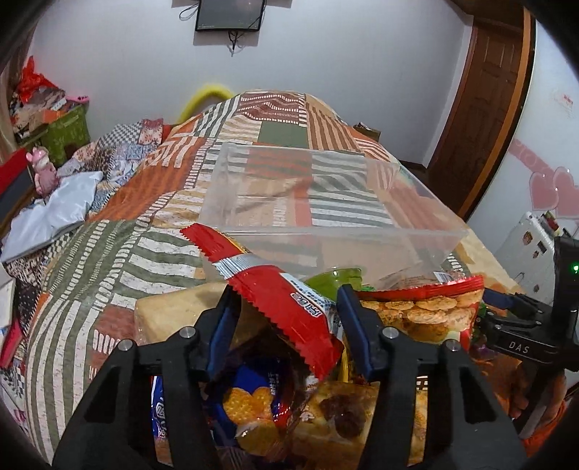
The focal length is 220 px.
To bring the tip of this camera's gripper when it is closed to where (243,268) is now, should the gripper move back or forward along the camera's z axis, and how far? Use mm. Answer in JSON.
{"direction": "back", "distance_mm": 40}

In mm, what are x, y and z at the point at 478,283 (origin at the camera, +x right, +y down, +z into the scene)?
(110, 30, 93)

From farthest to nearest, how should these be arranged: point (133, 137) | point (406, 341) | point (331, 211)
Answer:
point (133, 137) → point (331, 211) → point (406, 341)

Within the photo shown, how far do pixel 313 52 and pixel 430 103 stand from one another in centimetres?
125.2

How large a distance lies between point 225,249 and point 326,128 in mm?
517

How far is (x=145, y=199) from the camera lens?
27.1 cm

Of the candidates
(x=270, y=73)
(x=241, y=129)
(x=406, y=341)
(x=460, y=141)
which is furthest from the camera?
(x=460, y=141)

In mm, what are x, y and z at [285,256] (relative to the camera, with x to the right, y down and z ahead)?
(-3, 16, 156)

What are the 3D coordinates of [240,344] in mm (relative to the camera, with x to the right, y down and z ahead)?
(-28, 62, 111)

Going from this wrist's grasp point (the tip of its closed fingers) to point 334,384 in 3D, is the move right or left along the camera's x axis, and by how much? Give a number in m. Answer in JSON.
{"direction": "right", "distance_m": 0.025}

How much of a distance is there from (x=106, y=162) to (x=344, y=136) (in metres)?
0.872

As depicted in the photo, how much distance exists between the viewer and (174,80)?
1051mm

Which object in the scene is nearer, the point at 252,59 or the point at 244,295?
the point at 244,295

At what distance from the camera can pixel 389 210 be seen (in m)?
0.324

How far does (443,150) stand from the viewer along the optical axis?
1.746m

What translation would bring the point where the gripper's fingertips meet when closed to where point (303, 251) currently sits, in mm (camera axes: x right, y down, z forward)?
(10, -22, 25)

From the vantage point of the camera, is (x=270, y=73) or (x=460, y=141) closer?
(x=270, y=73)

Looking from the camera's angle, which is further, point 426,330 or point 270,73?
point 270,73

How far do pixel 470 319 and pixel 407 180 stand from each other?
0.243 meters

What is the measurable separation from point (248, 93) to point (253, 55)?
872 mm

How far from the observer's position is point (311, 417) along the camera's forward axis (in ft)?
0.259

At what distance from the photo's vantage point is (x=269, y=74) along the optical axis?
3.957 feet

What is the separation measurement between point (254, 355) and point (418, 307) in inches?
4.04

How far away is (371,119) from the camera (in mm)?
1605

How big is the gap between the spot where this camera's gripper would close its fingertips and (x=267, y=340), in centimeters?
3.7

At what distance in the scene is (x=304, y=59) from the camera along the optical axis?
1.165 meters

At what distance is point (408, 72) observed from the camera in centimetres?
129.8
